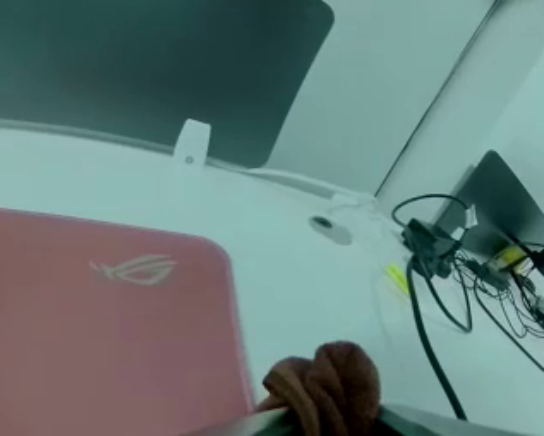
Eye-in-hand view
How far does the point at (115, 189) sit from the point at (455, 285)? Use centimeters. Roughly is fine. 48 centimetres
How far away does the point at (457, 217) sit from the point where this was shot? Use centimeters. Roughly is fine. 54 centimetres
Can you tell if the point at (266, 102) is closer to the camera than the point at (158, 357)? Yes or no? No
which is nearer, the point at (412, 426) or the point at (115, 189) The point at (412, 426)
